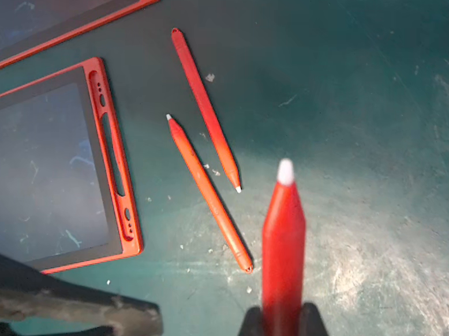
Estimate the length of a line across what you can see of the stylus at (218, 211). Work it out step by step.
Physical size ≈ 11.8 cm
Edges: (168, 115), (250, 272)
Size in the image = sqrt((250 - 168)^2 + (272 - 115)^2) = 177 px
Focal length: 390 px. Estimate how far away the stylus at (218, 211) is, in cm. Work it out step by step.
Distance from the camera = focal length * physical size / size in the image = 390 * 11.8 / 177 = 26.0 cm
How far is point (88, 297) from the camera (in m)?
0.142
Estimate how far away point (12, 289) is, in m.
0.133
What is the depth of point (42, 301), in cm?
13.6
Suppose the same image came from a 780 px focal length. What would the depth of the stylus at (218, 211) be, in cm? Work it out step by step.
Distance from the camera = focal length * physical size / size in the image = 780 * 11.8 / 177 = 52.0 cm
